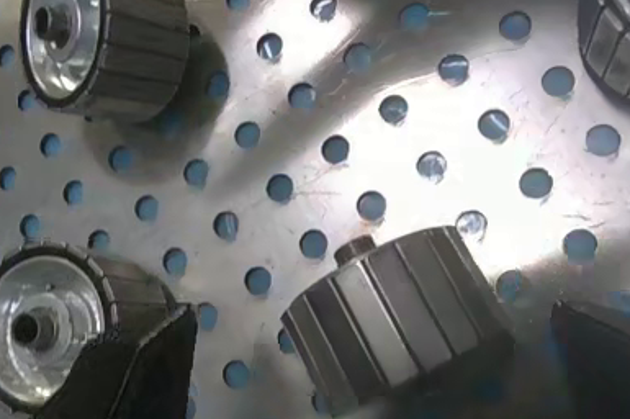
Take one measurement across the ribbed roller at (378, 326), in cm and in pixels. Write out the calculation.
Real size ≈ 3.5 cm
Endpoints: (304, 364), (483, 275)
Size in pixels = √((483 − 304)² + (364 − 275)²) = 200 px
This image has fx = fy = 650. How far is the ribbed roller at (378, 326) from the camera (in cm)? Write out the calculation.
Distance from the camera = focal length × real size ÷ size in pixels = 650 × 3.5 ÷ 200 = 11.4 cm
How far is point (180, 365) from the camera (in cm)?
9.6
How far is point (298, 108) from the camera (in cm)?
14.5
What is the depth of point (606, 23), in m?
0.116
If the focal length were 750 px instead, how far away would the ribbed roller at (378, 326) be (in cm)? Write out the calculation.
Distance from the camera = focal length × real size ÷ size in pixels = 750 × 3.5 ÷ 200 = 13.1 cm
